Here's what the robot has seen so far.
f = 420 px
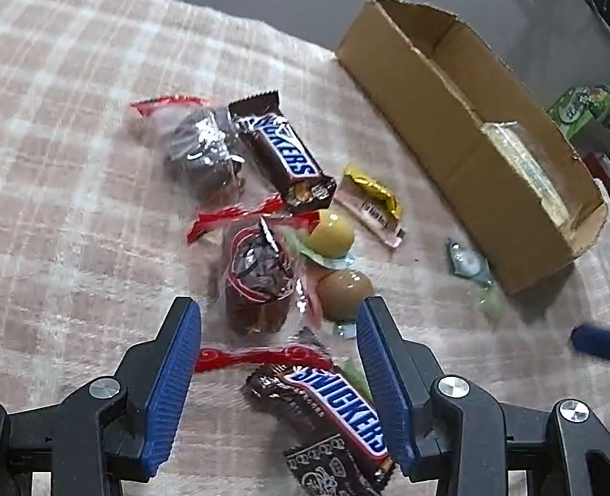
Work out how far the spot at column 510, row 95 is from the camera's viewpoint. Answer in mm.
378
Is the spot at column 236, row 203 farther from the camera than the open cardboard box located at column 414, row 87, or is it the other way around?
open cardboard box located at column 414, row 87
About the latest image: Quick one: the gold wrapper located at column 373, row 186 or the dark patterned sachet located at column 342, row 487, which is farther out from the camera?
gold wrapper
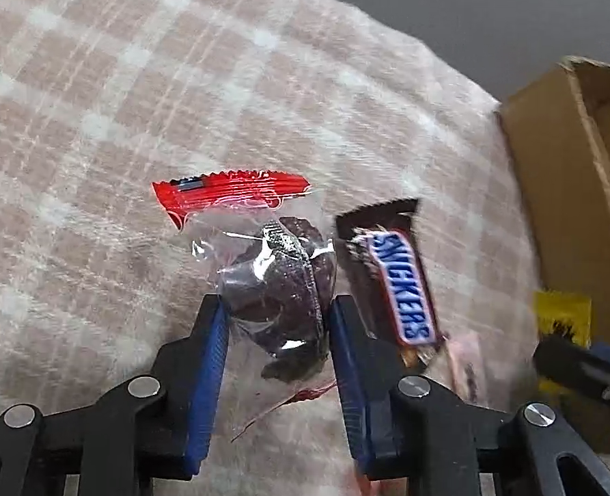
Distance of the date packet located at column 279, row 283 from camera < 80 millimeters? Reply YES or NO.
NO
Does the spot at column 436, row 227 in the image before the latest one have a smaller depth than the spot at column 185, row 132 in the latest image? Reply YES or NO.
NO
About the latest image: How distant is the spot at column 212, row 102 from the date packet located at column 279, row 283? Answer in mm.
92
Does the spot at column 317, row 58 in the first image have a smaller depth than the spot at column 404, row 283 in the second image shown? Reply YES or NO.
NO
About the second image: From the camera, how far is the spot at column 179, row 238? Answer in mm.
155
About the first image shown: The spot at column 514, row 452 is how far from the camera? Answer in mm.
70
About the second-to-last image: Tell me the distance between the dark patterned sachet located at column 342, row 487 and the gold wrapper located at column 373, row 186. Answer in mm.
168
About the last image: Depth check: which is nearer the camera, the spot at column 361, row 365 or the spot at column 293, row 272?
spot at column 361, row 365
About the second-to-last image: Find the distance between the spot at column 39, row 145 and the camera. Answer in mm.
172
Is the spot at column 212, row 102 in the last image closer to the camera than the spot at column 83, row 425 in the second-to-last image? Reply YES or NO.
NO
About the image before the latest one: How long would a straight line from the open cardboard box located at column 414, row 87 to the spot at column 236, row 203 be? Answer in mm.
166
